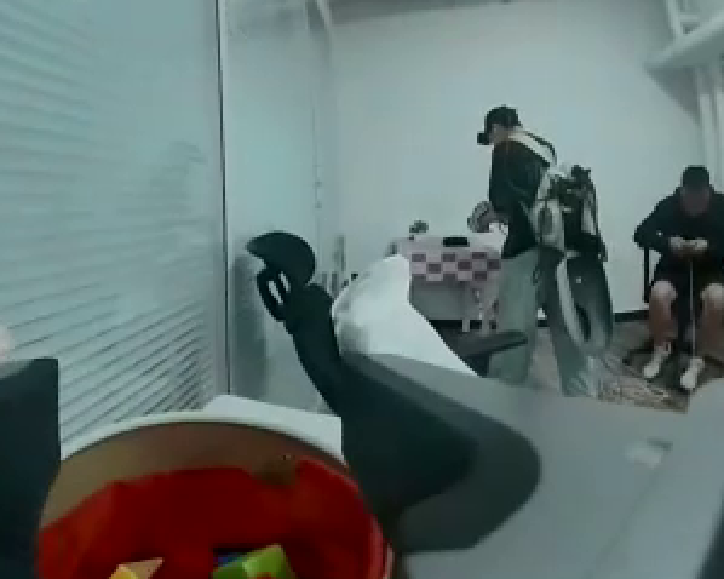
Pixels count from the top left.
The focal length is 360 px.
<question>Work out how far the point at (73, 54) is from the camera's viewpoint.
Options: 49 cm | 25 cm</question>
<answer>25 cm</answer>
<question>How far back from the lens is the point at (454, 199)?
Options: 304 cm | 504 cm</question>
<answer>304 cm</answer>
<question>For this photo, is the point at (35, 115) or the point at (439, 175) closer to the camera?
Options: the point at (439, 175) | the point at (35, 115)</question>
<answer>the point at (35, 115)</answer>
